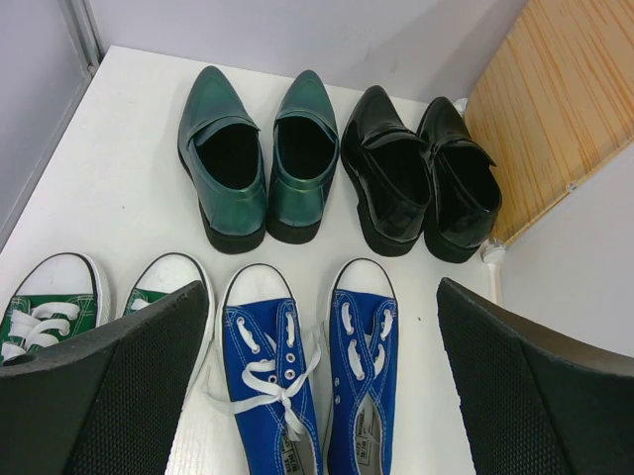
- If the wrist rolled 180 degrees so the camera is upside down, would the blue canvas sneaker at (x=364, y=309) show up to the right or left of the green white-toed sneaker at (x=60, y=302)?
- left
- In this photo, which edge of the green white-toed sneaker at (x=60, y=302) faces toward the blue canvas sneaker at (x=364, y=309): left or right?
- right
